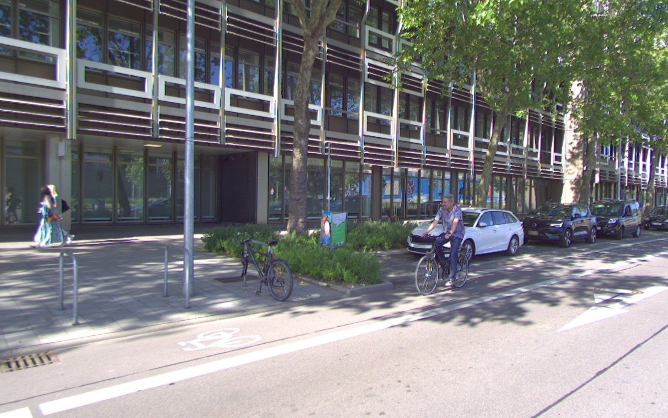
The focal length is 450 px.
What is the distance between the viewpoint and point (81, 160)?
56.2ft

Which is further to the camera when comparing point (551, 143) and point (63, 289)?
point (551, 143)

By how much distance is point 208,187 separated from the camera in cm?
2239

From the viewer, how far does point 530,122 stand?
36.1 meters

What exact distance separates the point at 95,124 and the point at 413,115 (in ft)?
63.5

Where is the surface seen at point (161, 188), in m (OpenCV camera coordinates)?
(-9.40, -1.06, 24.34)

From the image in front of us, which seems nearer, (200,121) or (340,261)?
(340,261)

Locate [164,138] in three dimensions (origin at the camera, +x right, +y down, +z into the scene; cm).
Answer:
(-614, -247, 1620)

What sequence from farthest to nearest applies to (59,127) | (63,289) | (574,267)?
(59,127) → (574,267) → (63,289)

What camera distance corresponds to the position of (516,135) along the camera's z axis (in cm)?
3795

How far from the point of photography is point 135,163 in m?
18.7

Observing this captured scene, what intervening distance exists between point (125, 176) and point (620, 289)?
19.6 metres

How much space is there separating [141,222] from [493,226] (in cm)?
1386

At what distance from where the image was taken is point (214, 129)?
17.5m

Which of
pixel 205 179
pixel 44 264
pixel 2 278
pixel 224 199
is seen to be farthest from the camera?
pixel 205 179

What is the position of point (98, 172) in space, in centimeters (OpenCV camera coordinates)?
(-1108, -166, 2096)

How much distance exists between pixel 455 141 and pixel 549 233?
42.5ft

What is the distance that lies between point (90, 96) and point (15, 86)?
1895 millimetres

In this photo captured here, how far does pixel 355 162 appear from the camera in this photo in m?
24.0

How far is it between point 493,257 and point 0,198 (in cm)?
1659

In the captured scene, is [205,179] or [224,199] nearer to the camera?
[224,199]

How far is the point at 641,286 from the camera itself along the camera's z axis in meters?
8.69

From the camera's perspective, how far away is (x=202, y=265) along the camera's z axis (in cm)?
1013
